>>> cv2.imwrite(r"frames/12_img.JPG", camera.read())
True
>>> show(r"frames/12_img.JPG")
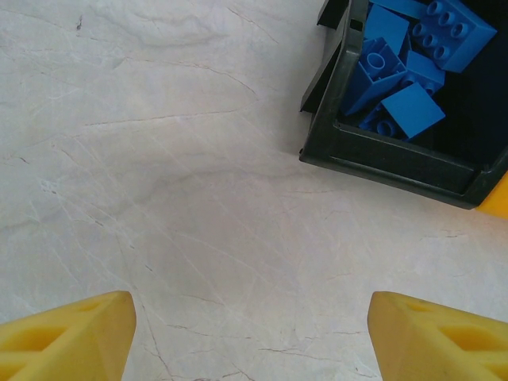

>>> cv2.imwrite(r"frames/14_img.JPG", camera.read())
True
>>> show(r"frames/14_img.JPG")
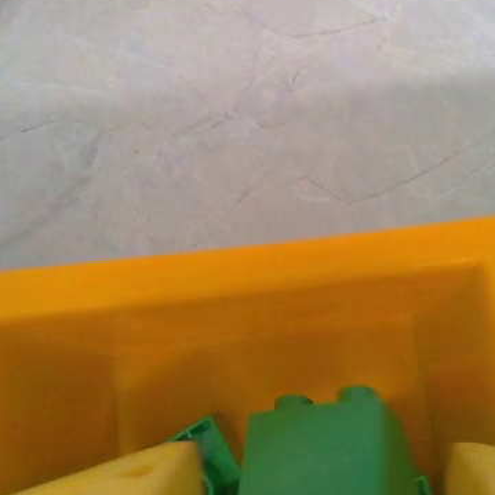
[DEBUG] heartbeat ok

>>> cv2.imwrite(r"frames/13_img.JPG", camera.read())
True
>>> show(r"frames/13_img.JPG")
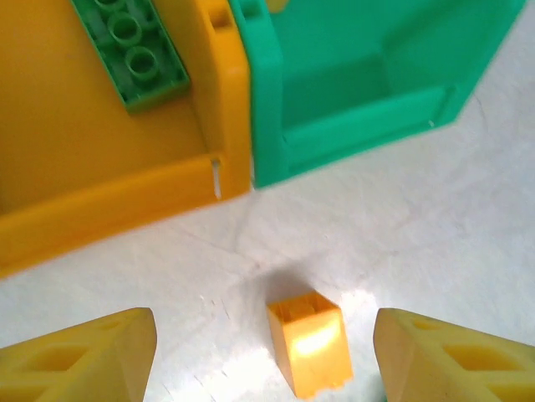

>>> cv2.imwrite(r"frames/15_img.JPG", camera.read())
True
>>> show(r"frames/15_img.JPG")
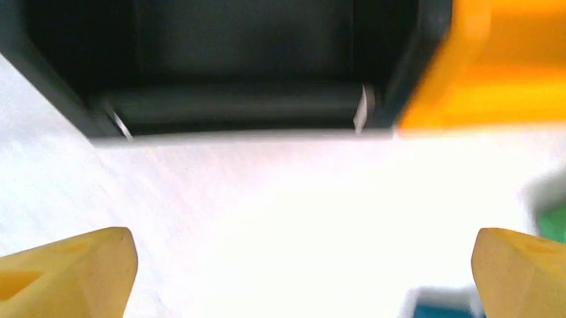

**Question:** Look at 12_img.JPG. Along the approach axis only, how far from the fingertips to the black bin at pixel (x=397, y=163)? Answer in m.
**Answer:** 0.106

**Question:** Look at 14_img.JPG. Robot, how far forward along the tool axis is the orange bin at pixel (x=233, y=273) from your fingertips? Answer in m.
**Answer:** 0.028

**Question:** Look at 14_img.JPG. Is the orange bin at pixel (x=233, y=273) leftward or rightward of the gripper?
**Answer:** left

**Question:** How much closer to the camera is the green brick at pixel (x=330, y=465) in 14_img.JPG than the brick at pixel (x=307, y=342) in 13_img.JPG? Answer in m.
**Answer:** 0.039

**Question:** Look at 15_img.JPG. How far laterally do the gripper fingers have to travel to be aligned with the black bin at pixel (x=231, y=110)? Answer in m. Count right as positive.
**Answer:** -0.026

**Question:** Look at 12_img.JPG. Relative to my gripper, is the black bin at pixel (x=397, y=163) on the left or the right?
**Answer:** right

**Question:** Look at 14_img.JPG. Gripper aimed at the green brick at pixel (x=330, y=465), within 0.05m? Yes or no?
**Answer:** yes

